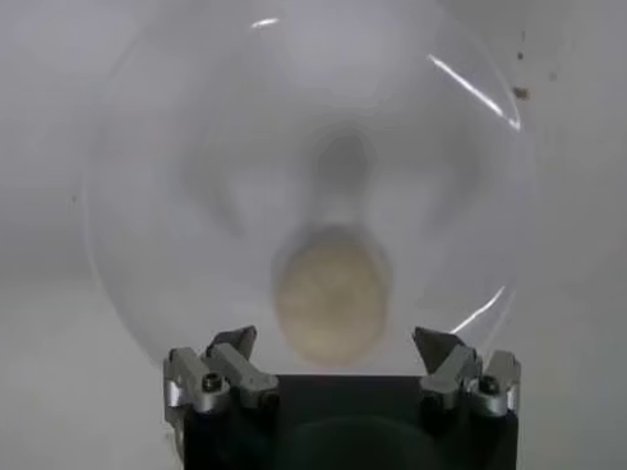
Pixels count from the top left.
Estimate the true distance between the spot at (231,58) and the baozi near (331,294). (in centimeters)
18.1

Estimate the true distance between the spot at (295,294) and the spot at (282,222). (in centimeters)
5.3

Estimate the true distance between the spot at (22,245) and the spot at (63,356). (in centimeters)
8.4

